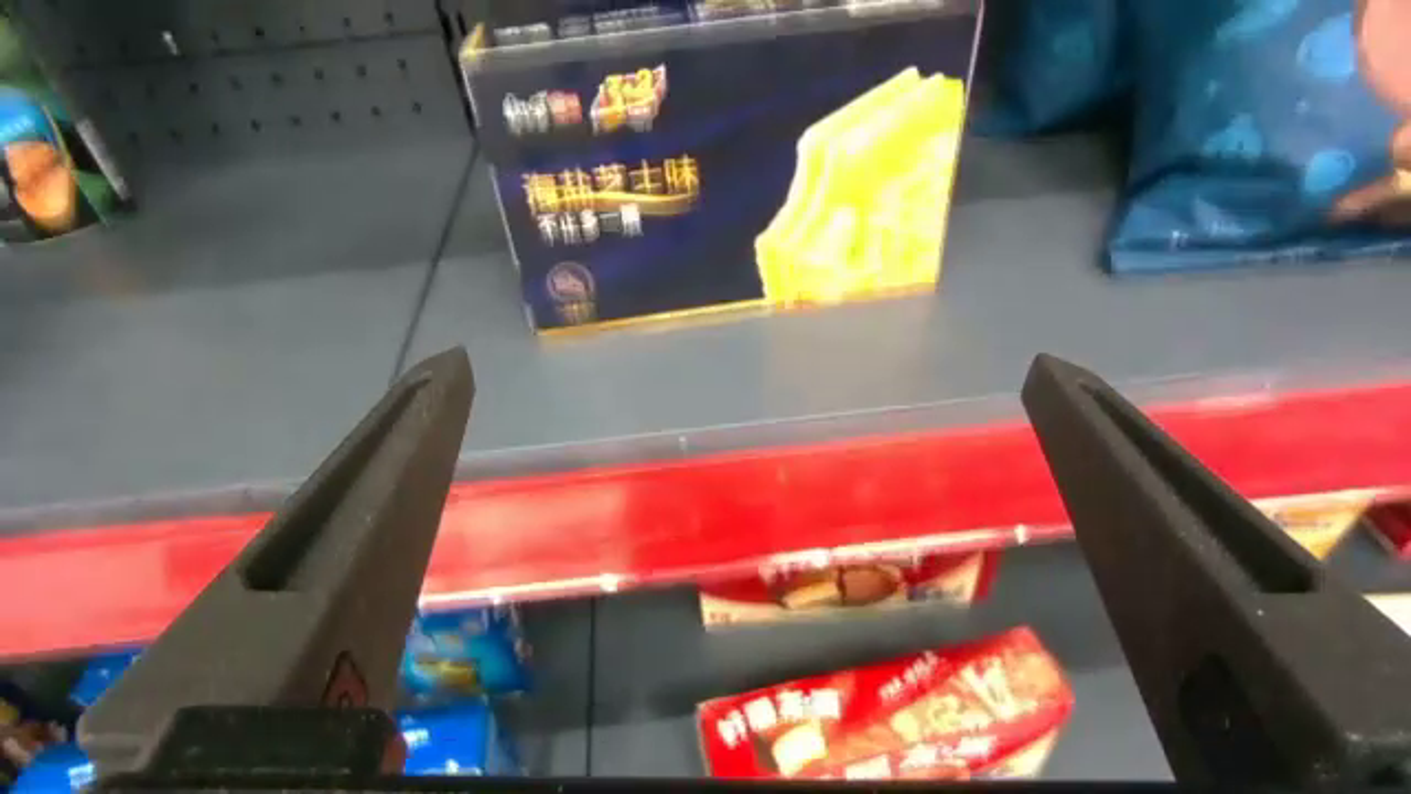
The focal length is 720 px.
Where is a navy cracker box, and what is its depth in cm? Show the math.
Pixel: (722, 133)
Endpoints: (490, 165), (955, 165)
Apparent span = 955 − 490 = 465 px
Real span ≈ 17.1 cm
Depth = focal length × real span ÷ apparent span = 720 × 17.1 ÷ 465 = 26.5 cm
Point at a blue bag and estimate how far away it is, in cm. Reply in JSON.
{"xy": [1266, 184], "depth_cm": 26.8}
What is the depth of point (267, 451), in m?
0.25
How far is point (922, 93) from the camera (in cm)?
25.7
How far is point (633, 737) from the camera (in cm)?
57.1
